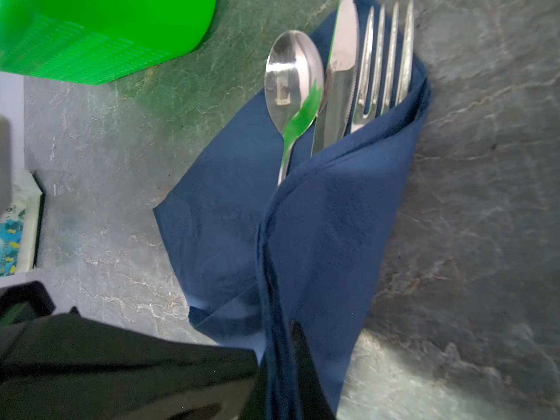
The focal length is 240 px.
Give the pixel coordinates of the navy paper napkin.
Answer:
(327,225)

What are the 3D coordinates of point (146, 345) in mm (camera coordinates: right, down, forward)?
(-50, 48, 92)

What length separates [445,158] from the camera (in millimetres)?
94

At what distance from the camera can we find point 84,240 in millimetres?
299

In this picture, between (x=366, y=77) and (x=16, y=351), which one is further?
(x=366, y=77)

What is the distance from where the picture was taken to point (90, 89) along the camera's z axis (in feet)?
0.90

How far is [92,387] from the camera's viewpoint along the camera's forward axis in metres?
0.08

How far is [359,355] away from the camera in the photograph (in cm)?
11.7

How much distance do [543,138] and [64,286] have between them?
0.49 metres

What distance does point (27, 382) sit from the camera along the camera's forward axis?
73 mm

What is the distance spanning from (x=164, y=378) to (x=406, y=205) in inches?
4.41

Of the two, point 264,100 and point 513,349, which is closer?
point 513,349

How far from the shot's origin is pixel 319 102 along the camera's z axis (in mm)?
115

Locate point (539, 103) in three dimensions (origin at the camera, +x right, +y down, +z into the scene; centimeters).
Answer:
(9.1, -3.5, 7.9)

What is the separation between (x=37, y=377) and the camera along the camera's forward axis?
7.5cm

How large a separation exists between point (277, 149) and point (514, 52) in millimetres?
104

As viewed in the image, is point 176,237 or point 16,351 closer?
point 16,351

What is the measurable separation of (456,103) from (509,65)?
19 mm
